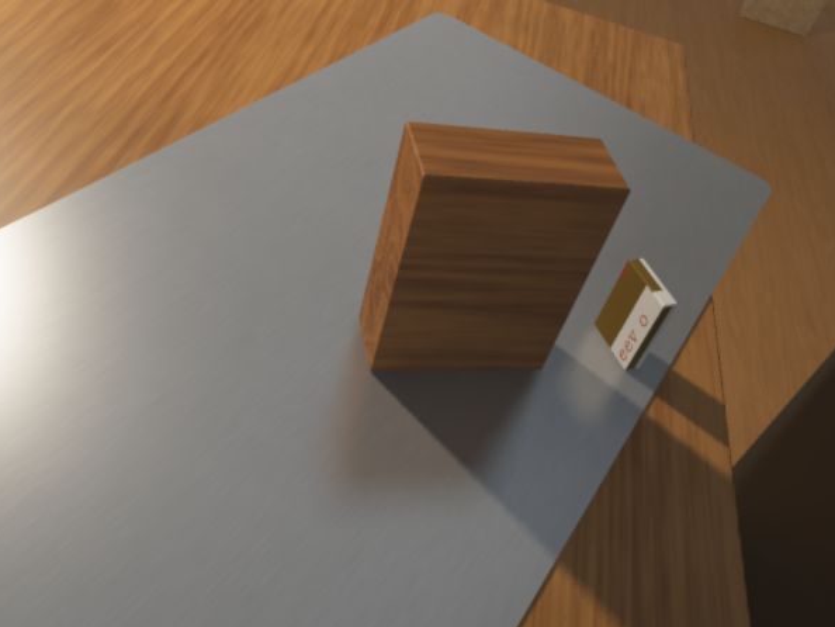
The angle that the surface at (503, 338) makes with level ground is 90 deg.
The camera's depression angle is 43 deg.
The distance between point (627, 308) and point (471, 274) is 11.6 cm.
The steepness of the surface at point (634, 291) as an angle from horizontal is 90 deg.
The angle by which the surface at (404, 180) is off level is 90 deg.
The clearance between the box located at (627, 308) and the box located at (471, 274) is 4.5 cm.
